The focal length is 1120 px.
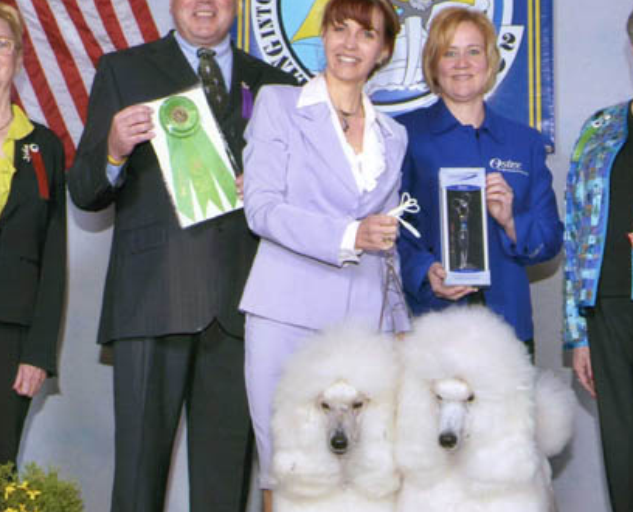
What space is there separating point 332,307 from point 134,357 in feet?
2.51

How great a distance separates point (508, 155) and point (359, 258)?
64 centimetres

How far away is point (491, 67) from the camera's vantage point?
3025mm

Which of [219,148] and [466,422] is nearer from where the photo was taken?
[466,422]

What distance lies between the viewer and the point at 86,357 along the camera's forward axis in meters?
4.21

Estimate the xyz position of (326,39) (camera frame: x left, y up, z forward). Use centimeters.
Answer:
(-2, 52, 274)

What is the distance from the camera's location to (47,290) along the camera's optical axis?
11.2 ft

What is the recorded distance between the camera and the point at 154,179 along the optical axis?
320 cm

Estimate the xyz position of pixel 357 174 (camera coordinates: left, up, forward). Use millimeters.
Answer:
(-98, 194, 2692)

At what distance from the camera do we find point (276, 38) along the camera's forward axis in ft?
13.8

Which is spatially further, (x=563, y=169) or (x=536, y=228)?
(x=563, y=169)

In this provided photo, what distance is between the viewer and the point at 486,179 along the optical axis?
9.19 ft

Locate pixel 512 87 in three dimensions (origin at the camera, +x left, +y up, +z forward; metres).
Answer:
(-0.72, 0.62, 4.16)

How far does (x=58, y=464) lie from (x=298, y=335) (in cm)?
187

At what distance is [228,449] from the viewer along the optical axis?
10.7ft

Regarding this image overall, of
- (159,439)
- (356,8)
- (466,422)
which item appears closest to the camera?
(466,422)

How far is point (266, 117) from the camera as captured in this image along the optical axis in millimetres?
2714

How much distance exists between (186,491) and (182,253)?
1.41 meters

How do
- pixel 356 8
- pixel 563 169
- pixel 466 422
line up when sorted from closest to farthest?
pixel 466 422
pixel 356 8
pixel 563 169

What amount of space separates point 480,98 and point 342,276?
0.71m

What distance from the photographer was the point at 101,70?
3277mm

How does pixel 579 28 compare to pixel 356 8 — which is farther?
pixel 579 28

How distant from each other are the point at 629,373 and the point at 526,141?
0.68 metres
